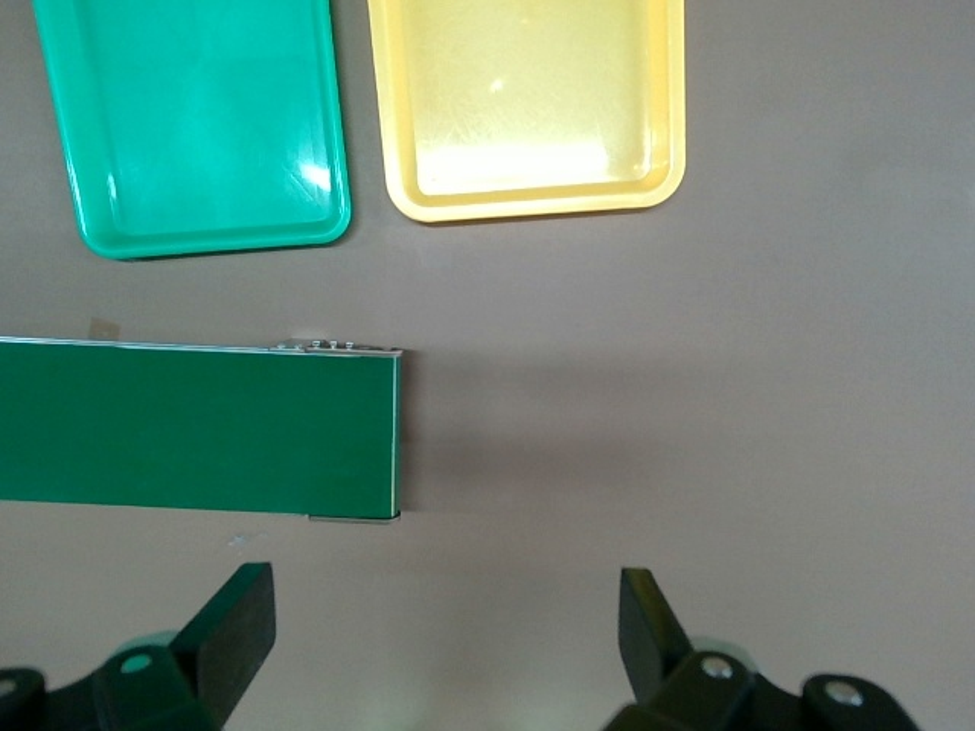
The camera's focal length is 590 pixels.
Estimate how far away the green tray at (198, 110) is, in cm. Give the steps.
Actual size ≈ 24.8 cm
Edge pixels: (60, 131), (338, 109)
Size in pixels = √((338 − 60)² + (131 − 109)²) = 279 px
Depth = focal length × actual size / size in pixels = 590 × 24.8 / 279 = 52.4 cm
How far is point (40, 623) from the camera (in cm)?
63.7
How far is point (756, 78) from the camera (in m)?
0.52
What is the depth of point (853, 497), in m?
0.59
